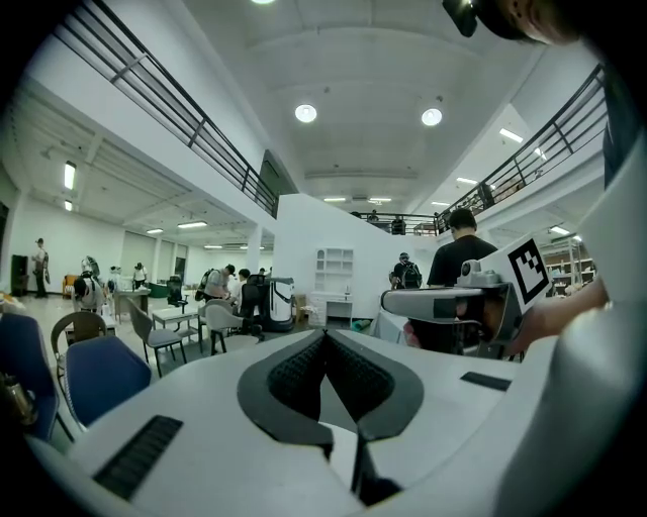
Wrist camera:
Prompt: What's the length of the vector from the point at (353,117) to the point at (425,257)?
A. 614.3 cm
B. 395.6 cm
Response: A. 614.3 cm

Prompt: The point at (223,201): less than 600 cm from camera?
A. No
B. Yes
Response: B. Yes

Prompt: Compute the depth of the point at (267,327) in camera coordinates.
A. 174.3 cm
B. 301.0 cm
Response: B. 301.0 cm

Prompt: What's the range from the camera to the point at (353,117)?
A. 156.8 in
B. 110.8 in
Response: A. 156.8 in

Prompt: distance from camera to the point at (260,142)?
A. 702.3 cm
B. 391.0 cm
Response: B. 391.0 cm

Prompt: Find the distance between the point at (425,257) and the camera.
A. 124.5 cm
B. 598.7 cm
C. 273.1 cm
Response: B. 598.7 cm

